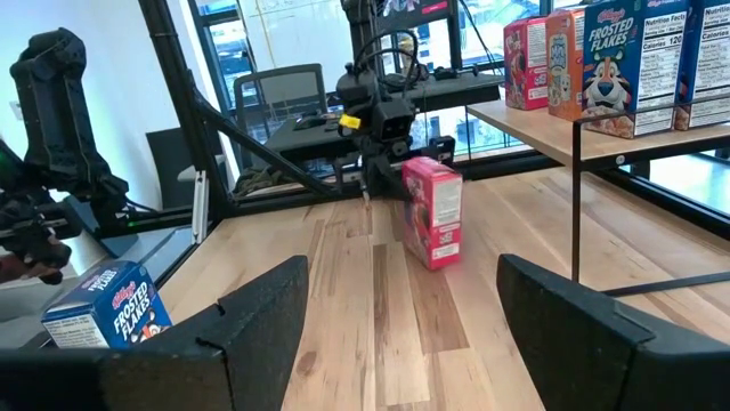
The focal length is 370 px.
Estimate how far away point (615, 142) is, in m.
0.342
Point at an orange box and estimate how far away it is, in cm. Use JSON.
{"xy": [566, 18], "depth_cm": 41.5}
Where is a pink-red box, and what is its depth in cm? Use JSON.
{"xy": [431, 182], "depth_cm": 42.3}
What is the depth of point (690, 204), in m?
0.476
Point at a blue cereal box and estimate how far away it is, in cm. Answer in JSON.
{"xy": [110, 314], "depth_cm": 28.7}
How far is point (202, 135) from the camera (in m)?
0.714
